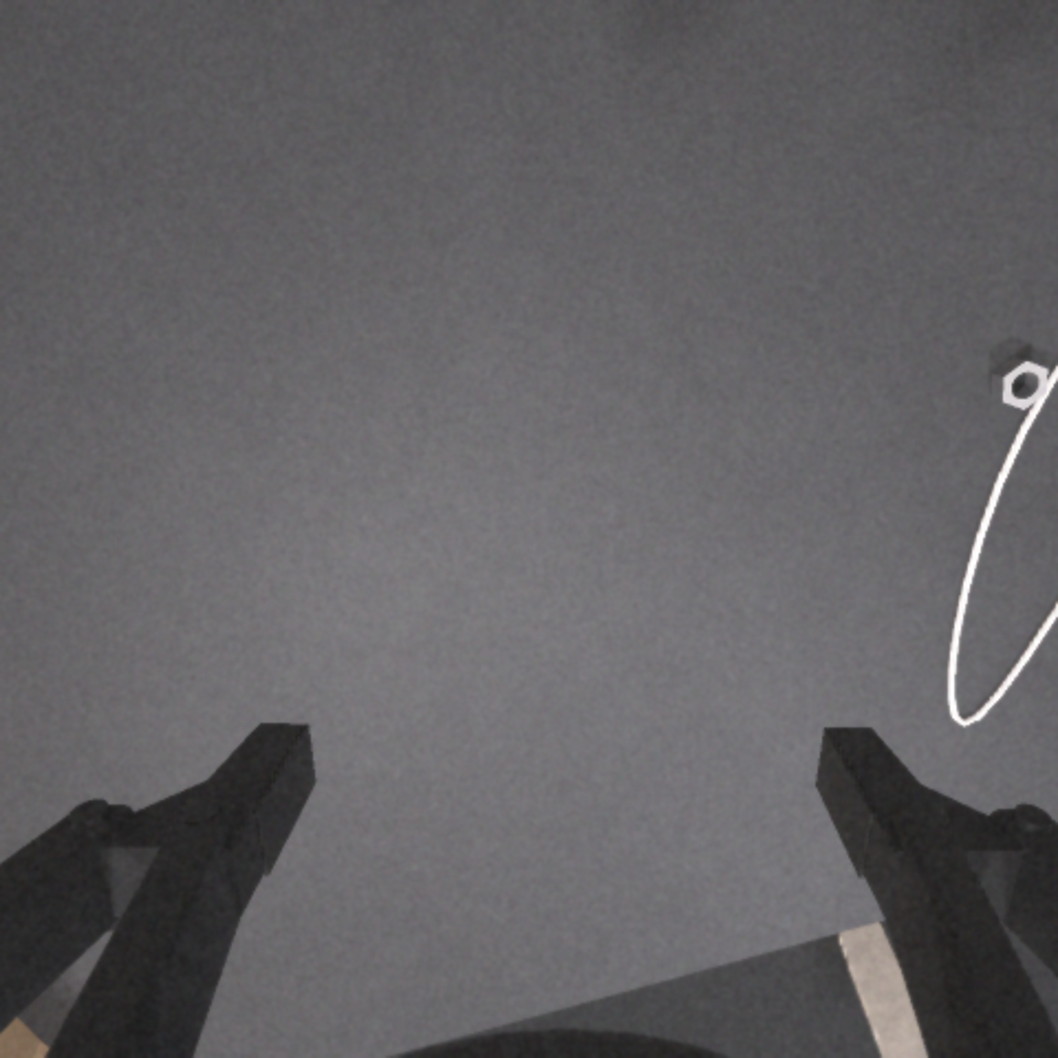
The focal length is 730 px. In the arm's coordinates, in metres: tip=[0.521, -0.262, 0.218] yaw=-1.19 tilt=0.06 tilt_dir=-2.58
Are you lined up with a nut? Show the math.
Nut: at (1030, 386)
Going straight down, the gripper lands at: (567, 426)
Offset right in the image ≈ 0.209 m
Offset up in the image ≈ 0.022 m
Image right, in the arm's axes = (cos(yaw), sin(yaw)) = (cos(-1.19), sin(-1.19)) = (0.372, -0.928)
Image up, in the arm's axes = (-sin(yaw), cos(yaw)) = (0.928, 0.372)
Move = offset right × image right + offset up × image up = 0.209 × (0.372, -0.928) + 0.022 × (0.928, 0.372) = (0.098, -0.186) m
Target = tip + move = (0.521, -0.262) + (0.098, -0.186) = (0.619, -0.448) m
Length of the move = √(0.098² + (-0.186)²) = 0.210 m
Lined up (within 0.02 m)? 0.210 ≥ 0.02, so no
